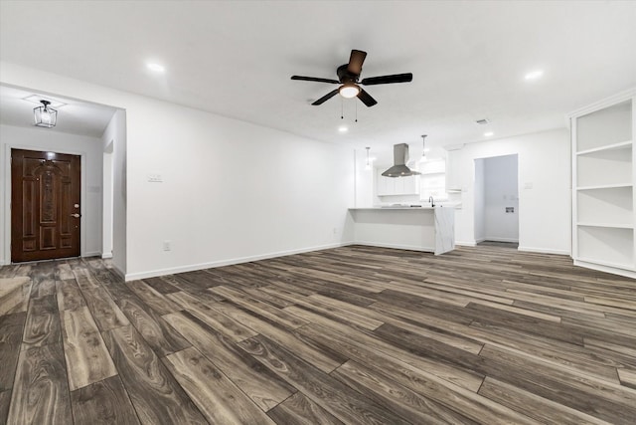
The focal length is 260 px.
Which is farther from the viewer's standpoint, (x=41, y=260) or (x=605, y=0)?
(x=41, y=260)

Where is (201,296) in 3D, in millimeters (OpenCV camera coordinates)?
(-1232, 880, 2783)

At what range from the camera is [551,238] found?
541 cm

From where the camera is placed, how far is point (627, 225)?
3656 mm

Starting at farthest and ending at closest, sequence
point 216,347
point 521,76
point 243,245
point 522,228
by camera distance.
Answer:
point 522,228 > point 243,245 > point 521,76 > point 216,347

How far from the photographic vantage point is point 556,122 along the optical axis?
4.91 m

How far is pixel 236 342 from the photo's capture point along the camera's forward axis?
5.87 ft

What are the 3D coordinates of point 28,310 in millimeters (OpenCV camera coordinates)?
(-2663, 895, 2426)

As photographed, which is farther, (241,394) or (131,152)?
(131,152)

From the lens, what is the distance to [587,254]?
4.14 m

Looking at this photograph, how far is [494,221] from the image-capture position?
763cm

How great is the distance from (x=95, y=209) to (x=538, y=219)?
369 inches

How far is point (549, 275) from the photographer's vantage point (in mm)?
3590

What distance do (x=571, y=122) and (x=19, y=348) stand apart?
23.5ft

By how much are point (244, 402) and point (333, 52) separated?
2.89 metres

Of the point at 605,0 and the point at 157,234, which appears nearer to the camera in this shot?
the point at 605,0

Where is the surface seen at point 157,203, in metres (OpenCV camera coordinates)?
(-2.25, -0.13, 3.70)

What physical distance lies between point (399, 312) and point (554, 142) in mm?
5571

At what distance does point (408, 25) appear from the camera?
2.28 meters

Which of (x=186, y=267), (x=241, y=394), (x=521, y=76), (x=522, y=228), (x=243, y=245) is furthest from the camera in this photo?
(x=522, y=228)

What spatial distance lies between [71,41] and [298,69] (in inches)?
83.9

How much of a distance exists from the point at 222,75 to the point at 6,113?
3968 millimetres

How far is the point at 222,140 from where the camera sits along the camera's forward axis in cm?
436
